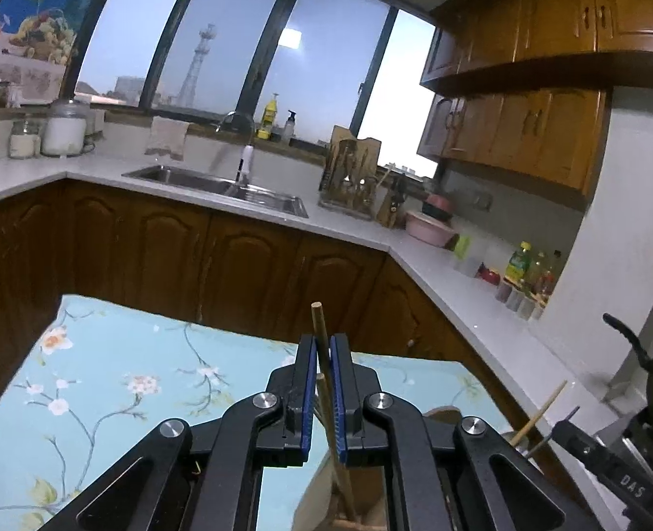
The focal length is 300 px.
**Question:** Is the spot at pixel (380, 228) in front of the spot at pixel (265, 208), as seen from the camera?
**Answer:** no

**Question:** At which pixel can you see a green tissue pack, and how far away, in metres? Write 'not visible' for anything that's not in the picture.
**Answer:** not visible

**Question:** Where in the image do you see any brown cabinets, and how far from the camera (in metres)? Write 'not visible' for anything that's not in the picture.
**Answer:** (236, 263), 1.1 m

